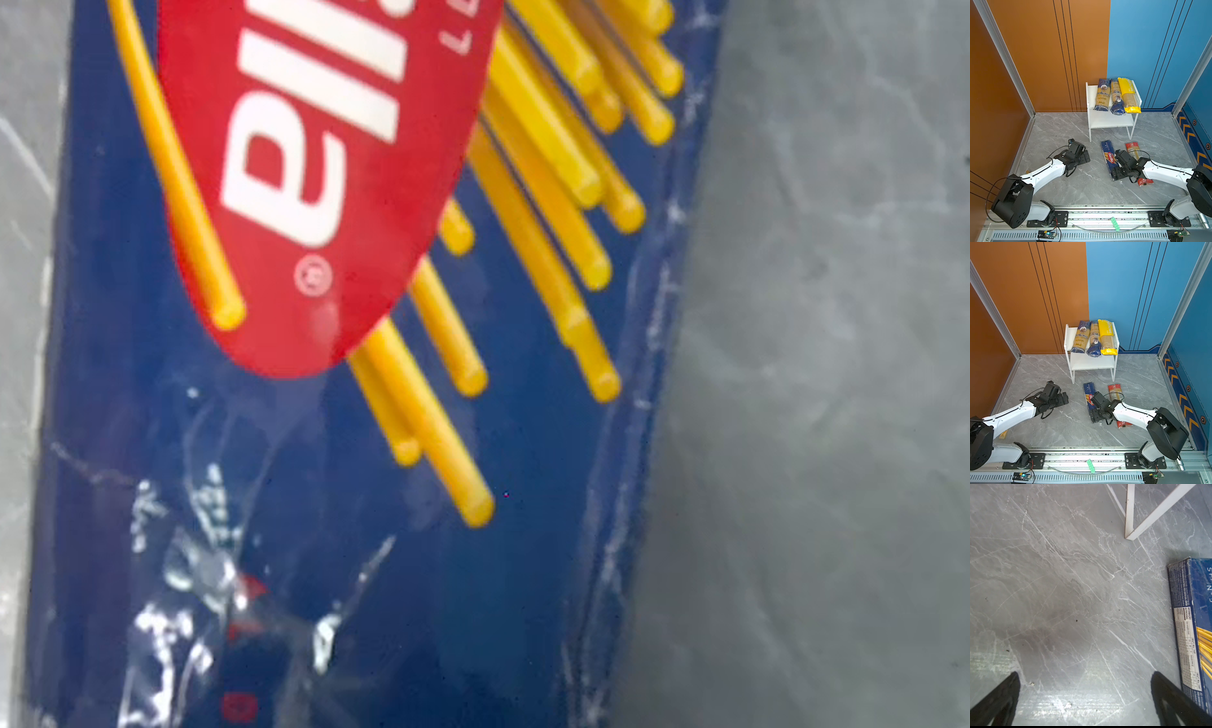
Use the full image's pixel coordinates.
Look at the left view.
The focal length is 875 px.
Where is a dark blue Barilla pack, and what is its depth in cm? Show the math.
Pixel: (382, 467)
Edge pixels: (42, 395), (647, 456)
Size in the image = √((647 − 42)² + (456 − 395)²) = 608 px
Actual size ≈ 5.9 cm
Distance from the camera = focal length × actual size ÷ size in the image = 875 × 5.9 ÷ 608 = 8.5 cm
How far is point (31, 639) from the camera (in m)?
0.086
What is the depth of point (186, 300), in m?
0.081
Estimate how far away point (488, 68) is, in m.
0.080
